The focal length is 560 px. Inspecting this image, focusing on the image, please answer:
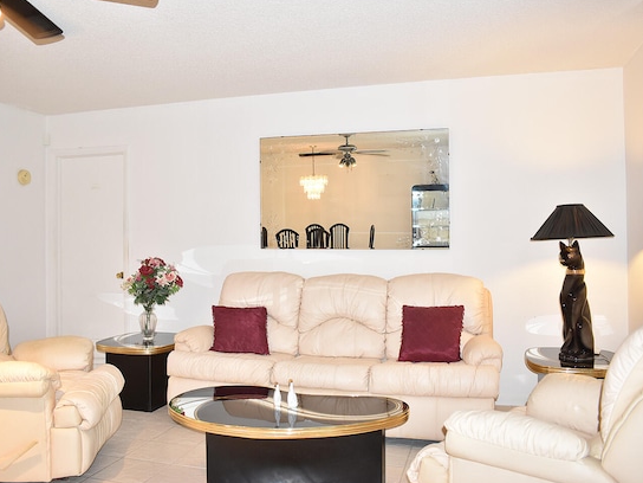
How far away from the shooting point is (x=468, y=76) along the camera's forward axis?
178 inches

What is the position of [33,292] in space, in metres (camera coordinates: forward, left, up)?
(5.50, 2.88, -0.51)

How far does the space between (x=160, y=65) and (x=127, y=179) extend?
1.67 meters

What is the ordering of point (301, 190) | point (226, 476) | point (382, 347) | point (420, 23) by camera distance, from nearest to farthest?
point (226, 476) < point (420, 23) < point (382, 347) < point (301, 190)

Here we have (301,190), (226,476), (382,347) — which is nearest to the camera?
(226,476)

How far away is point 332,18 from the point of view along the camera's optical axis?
10.8 feet

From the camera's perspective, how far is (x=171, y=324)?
5.30 meters

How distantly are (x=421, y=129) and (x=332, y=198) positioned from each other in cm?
94

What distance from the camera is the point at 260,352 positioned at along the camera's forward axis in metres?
4.19

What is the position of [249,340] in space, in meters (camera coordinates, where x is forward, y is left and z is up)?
(4.20, 0.54, -0.74)

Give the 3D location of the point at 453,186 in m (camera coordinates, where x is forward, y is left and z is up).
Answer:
(4.64, -1.08, 0.45)

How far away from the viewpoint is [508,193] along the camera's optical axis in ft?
14.9

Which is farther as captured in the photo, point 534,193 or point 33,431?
point 534,193

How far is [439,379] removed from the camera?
356 cm

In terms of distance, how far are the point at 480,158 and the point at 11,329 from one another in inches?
179

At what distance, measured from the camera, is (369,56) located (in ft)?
13.1

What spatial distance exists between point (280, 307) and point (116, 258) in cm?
207

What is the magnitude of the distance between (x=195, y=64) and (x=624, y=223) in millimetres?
3438

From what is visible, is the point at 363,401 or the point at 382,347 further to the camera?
the point at 382,347

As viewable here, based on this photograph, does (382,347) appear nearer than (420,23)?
No

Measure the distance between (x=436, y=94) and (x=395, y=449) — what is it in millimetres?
2785

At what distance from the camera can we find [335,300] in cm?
432

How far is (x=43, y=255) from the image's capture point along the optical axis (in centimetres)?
565
